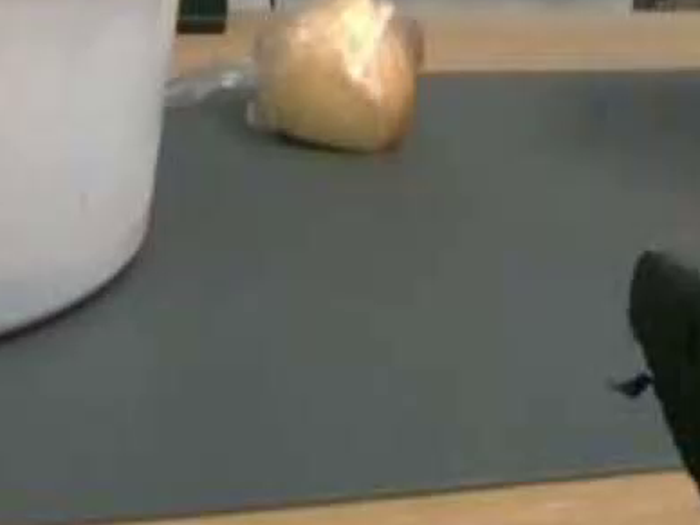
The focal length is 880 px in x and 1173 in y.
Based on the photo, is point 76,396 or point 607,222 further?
point 607,222

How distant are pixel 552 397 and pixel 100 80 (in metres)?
0.151

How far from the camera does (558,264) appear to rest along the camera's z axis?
0.355 metres

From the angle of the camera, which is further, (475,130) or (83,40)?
(475,130)

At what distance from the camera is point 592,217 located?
400 millimetres

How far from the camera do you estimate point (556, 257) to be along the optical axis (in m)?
0.358

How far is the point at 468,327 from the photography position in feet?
0.990

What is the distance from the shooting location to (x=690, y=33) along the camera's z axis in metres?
0.816

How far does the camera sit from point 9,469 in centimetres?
21.3

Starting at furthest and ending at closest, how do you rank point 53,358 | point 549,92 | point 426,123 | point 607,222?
point 549,92, point 426,123, point 607,222, point 53,358

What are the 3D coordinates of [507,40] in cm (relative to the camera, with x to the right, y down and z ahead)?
(12.3, -13.4, 73.3)

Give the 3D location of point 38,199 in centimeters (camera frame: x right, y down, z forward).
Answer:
(-9.1, -1.4, 24.7)

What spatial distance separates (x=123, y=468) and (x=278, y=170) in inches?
8.18

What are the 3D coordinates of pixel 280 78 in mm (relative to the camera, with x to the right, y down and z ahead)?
(-35, -68, 431)

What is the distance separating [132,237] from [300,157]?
0.464ft

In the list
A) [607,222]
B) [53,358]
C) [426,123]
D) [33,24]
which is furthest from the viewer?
[426,123]

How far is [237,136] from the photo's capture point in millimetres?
452

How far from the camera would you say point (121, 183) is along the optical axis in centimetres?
28.2

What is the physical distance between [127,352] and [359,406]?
7.2 cm

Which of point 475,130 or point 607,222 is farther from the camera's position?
point 475,130

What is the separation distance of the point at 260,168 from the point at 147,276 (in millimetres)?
118

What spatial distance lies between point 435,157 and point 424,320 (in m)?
0.156

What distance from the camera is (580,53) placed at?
0.700 metres
